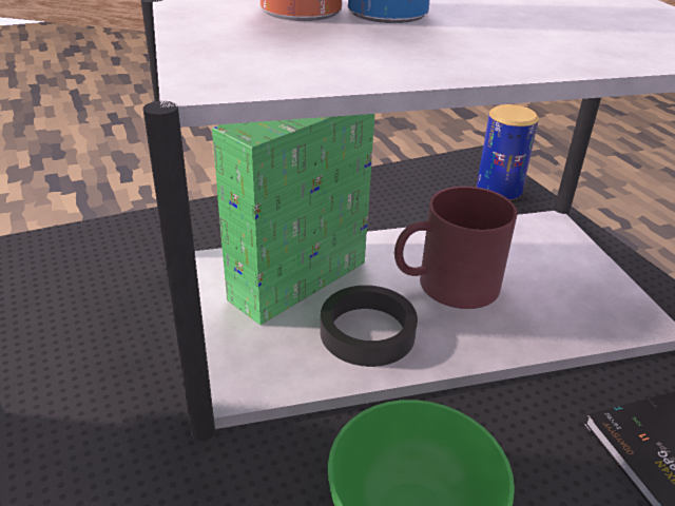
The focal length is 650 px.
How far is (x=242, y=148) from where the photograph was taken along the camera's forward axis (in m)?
0.568

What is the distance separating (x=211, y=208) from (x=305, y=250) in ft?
0.857

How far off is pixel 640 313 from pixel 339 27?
1.462 ft

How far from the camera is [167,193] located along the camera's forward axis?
1.401 ft

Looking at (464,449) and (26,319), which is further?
(26,319)

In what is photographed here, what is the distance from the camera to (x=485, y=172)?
91.5 cm

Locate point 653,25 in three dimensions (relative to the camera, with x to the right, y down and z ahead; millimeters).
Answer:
(286, -206, 590)

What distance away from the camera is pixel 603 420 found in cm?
58.7

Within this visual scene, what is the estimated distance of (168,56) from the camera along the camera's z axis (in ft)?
1.580

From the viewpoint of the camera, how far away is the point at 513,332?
0.678 m

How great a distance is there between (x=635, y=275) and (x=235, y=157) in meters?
0.511

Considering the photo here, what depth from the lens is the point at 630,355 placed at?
0.671 meters

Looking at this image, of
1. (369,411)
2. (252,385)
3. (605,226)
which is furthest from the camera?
(605,226)

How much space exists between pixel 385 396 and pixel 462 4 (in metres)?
0.384

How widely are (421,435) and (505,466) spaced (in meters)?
0.080

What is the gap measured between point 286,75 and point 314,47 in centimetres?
6.5

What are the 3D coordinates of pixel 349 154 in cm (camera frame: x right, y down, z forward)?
(1.2, -10.0, 66.0)

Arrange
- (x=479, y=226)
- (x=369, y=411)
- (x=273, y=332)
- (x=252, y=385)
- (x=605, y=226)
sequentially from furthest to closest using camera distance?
(x=605, y=226) → (x=479, y=226) → (x=273, y=332) → (x=252, y=385) → (x=369, y=411)

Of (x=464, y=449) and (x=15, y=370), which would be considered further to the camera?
(x=15, y=370)

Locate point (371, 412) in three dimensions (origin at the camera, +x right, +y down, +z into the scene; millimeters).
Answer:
(28, 130, 530)

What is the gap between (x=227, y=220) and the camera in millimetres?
636

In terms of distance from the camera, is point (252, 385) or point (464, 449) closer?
point (464, 449)

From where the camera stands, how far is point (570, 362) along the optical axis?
652mm
